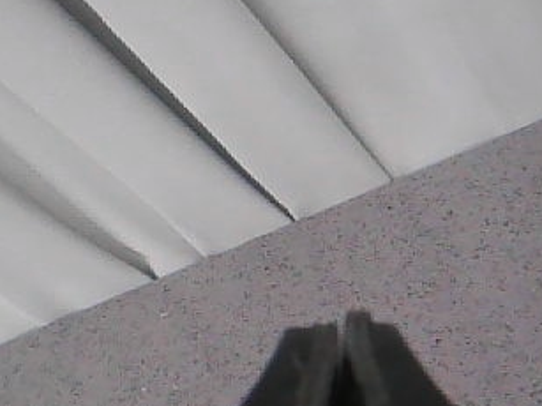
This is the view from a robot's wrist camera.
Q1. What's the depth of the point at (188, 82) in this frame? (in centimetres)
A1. About 58.7 cm.

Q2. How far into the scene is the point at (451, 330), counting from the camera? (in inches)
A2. About 22.6 in.

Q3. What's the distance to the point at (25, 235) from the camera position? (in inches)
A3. About 28.2 in.

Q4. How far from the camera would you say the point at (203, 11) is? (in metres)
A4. About 0.552 m.

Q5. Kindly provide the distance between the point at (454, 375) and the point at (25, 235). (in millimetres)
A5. About 364 mm.

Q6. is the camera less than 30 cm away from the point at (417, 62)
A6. No.

